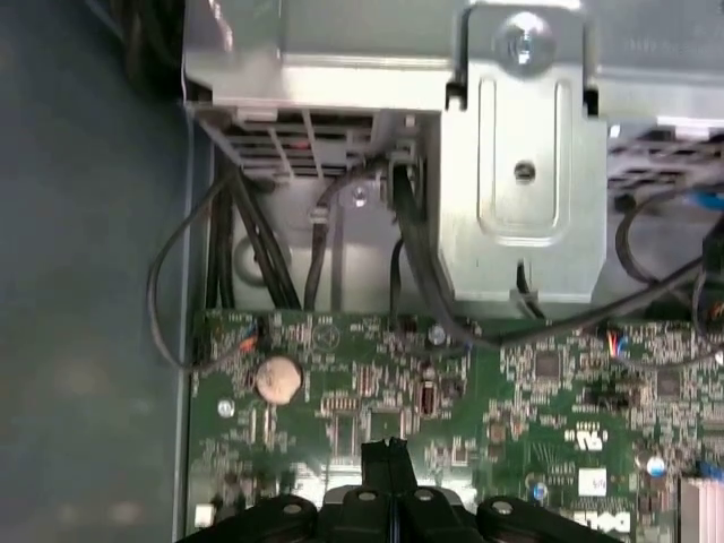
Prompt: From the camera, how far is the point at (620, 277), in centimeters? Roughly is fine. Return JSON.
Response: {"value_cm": 22}

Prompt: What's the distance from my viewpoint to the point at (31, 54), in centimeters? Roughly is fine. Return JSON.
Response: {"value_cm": 10}

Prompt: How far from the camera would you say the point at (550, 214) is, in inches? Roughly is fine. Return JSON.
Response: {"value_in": 5}

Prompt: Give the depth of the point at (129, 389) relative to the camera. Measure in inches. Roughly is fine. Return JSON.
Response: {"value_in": 6}

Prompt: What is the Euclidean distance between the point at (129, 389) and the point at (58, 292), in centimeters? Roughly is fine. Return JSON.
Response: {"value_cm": 5}

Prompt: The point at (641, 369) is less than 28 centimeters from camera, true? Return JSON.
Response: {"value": true}

